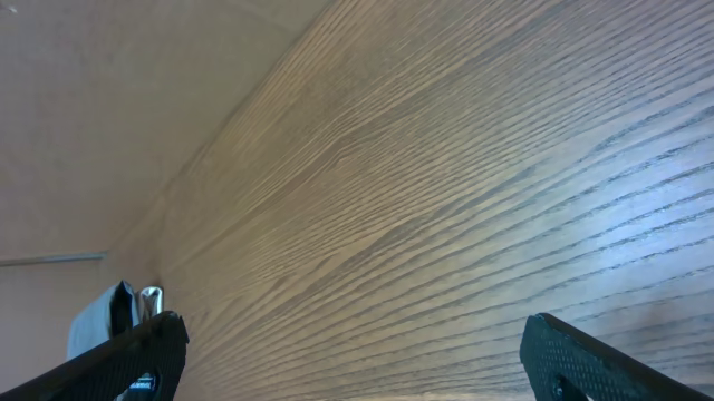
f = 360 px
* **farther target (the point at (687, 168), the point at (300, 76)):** The point at (300, 76)
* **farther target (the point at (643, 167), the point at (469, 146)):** The point at (469, 146)
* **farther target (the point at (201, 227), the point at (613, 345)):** The point at (201, 227)
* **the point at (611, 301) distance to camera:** 18.4 centimetres
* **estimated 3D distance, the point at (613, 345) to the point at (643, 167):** 9.2 centimetres
